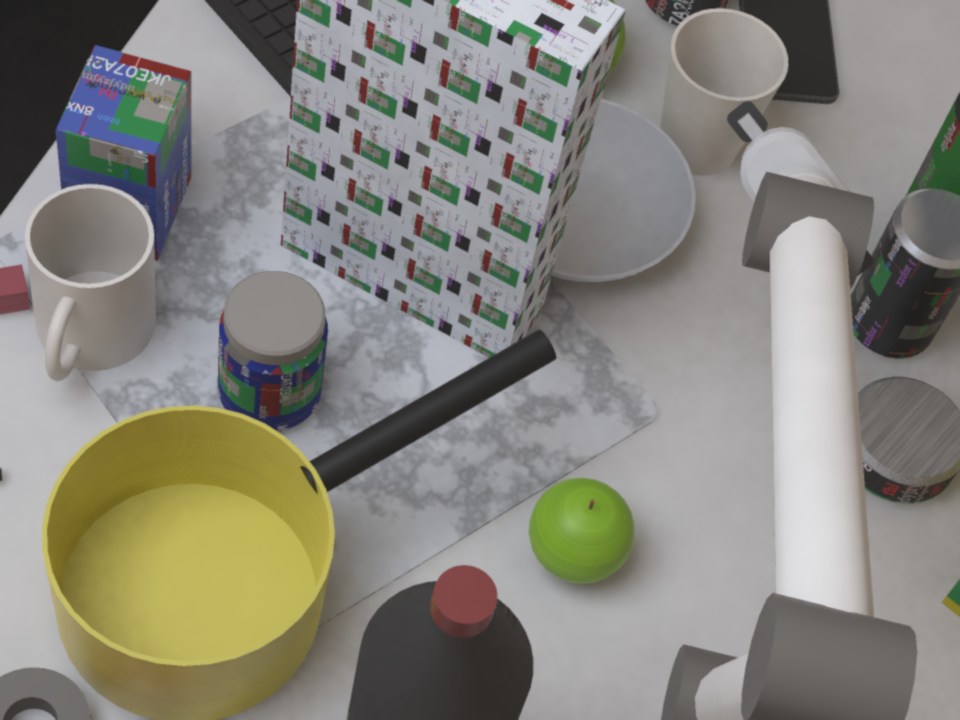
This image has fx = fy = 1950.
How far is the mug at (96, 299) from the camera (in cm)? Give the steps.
Physical size ≈ 12.4 cm
Opposite edges: (83, 185), (105, 369)
Apparent size = √((105 − 83)² + (369 − 185)²) = 185 px
Distance from the camera = focal length × physical size / apparent size = 1950 × 12.4 / 185 = 130.7 cm
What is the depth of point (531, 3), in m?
1.101
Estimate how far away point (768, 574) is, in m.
1.290
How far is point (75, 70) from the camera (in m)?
2.536
